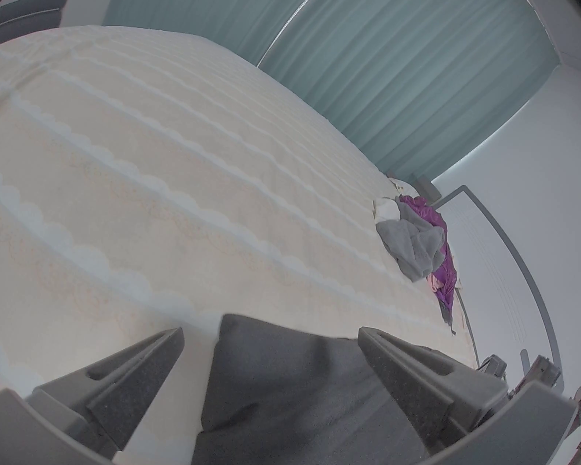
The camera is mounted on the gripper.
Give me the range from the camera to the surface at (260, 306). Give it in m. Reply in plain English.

The surface at (260, 306) appears at a camera distance of 0.132 m.

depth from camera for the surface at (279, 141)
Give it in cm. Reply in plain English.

The surface at (279, 141) lies at roughly 32.6 cm from the camera.

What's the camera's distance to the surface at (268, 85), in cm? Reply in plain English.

The surface at (268, 85) has a depth from the camera of 63.9 cm.

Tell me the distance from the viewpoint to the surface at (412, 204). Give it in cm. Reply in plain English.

The surface at (412, 204) lies at roughly 52.2 cm from the camera.

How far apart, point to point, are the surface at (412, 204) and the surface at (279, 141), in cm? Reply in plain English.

A string stretched from the surface at (412, 204) to the surface at (279, 141) would measure 44.1 cm.

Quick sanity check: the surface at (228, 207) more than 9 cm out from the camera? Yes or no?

Yes

